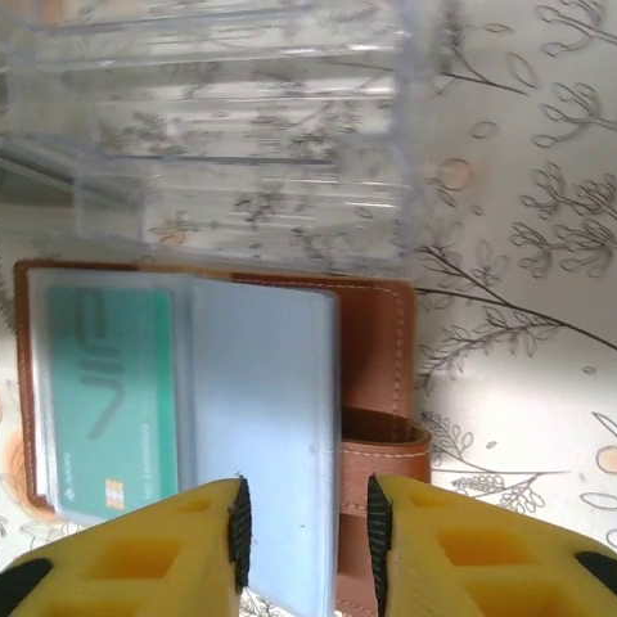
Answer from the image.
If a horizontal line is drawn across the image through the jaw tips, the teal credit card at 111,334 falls above it.
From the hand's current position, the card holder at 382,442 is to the right.
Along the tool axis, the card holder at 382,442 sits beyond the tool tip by 0.041 m.
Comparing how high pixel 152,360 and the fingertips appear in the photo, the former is higher.
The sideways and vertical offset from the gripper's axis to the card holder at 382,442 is 0.021 m to the right and 0.021 m down.
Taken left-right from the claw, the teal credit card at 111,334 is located 0.067 m to the left.
